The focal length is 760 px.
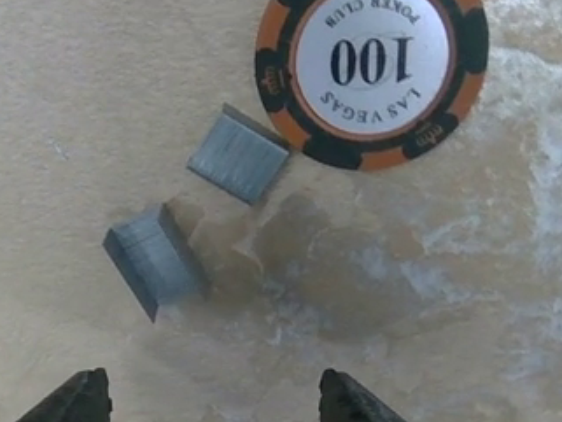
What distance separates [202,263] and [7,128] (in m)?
0.046

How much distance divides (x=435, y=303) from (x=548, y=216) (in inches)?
1.08

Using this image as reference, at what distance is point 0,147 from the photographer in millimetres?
143

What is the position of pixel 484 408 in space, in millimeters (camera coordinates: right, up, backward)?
(45, -44, -169)

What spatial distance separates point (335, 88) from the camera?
0.137m

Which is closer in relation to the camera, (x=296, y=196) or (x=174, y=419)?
(x=296, y=196)

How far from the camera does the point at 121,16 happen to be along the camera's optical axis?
13.4 centimetres

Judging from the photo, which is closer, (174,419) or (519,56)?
(519,56)

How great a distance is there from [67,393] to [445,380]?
0.083 m

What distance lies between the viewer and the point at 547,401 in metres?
0.168

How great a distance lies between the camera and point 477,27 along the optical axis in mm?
134

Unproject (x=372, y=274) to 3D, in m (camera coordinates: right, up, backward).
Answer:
(0.018, -0.013, -0.155)

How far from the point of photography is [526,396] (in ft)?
0.551

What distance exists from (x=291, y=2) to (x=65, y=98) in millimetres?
44

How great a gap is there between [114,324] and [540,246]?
0.088 m

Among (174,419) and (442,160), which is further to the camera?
(174,419)

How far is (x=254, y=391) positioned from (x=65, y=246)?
0.052 meters

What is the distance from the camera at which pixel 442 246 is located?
15.3cm

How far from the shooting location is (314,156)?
142 mm

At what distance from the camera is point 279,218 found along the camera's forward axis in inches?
5.91

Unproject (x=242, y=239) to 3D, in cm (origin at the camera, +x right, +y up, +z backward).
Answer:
(-0.8, -0.6, -15.2)
